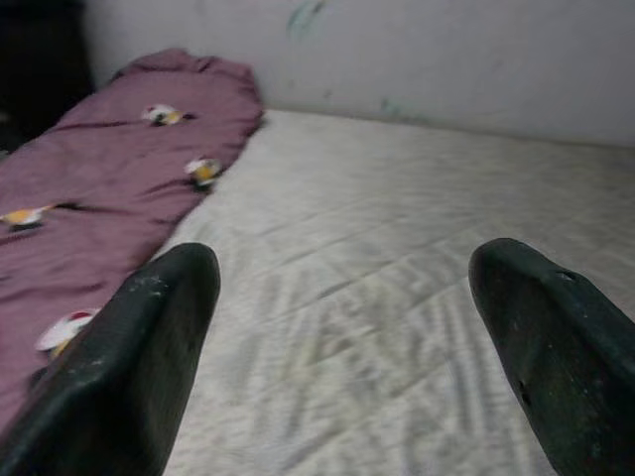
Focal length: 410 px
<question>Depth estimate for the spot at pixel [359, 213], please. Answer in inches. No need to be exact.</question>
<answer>33 inches</answer>
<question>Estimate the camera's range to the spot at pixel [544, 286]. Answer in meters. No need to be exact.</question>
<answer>0.07 meters</answer>
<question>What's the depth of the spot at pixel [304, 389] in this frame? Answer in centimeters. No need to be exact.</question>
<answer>49 centimeters</answer>
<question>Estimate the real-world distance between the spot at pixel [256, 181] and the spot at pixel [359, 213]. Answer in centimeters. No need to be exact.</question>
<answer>24 centimeters</answer>
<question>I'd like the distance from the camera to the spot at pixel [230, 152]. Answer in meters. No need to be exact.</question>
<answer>0.98 meters</answer>
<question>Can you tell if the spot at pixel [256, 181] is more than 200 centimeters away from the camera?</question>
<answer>No</answer>
